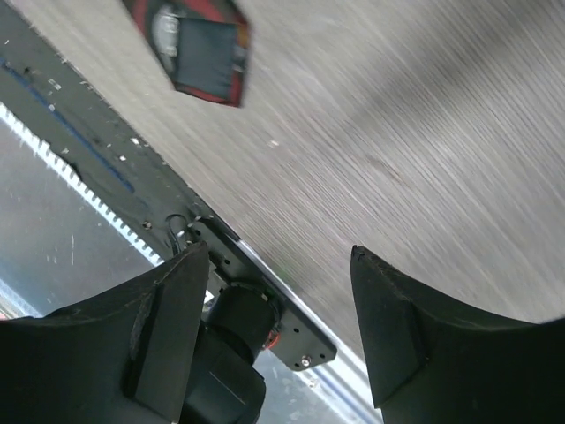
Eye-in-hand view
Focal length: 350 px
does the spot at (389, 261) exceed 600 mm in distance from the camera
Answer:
no
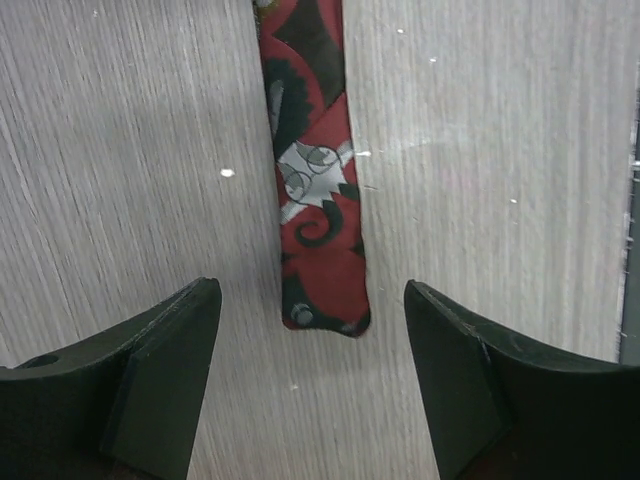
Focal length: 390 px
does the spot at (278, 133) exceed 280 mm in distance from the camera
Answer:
no
